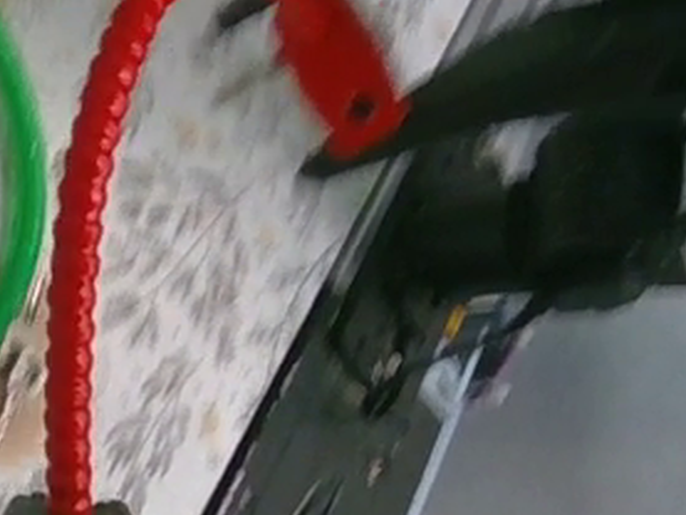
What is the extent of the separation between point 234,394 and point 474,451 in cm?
20.7

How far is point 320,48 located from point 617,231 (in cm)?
31.1

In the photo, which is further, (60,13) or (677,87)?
(60,13)

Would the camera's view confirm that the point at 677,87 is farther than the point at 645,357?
No

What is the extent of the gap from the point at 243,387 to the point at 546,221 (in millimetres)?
161

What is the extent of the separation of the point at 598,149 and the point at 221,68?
17.7 cm

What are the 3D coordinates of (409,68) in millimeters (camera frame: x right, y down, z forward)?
(33, -106, 645)

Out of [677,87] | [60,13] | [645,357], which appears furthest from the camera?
[645,357]

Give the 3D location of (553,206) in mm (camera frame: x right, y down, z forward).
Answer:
(93, -22, 536)

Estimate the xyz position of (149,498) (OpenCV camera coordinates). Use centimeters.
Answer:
(-8.0, 10.1, 43.8)

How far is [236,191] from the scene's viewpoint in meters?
0.508

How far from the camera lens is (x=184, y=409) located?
18.14 inches

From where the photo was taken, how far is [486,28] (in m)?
0.722

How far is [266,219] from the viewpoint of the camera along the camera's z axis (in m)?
0.524

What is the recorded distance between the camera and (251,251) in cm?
51.2

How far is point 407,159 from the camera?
620 mm

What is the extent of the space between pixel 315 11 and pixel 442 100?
33 millimetres

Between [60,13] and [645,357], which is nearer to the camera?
[60,13]

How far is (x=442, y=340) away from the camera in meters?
0.619

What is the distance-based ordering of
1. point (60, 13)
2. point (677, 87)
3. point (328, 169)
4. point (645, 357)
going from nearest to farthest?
point (677, 87), point (328, 169), point (60, 13), point (645, 357)

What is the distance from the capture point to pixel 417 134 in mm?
242

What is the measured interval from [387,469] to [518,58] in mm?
366

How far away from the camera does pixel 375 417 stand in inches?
22.31
